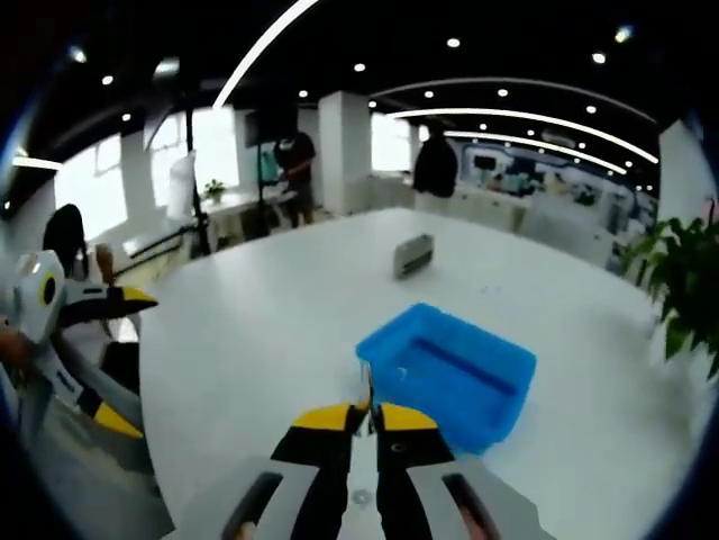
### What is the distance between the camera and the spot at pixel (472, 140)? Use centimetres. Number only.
449.0

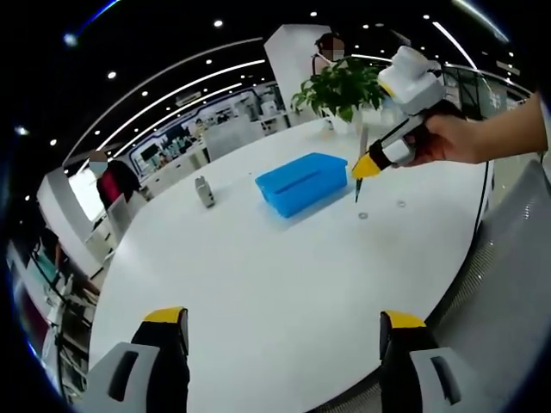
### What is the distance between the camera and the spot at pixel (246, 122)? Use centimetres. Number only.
159.5

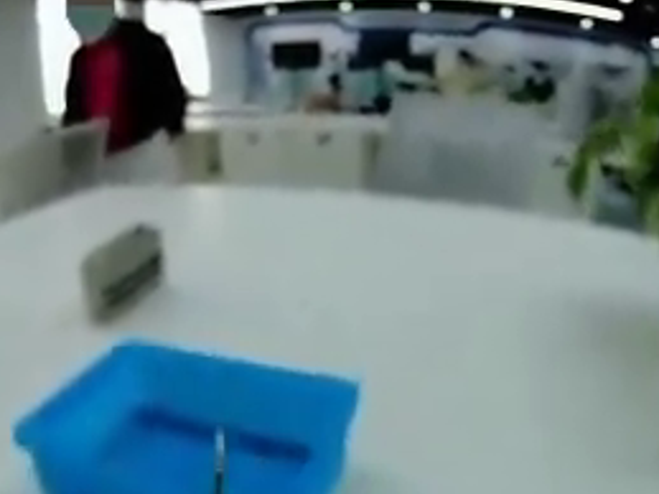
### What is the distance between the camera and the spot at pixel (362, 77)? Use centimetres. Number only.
534.4

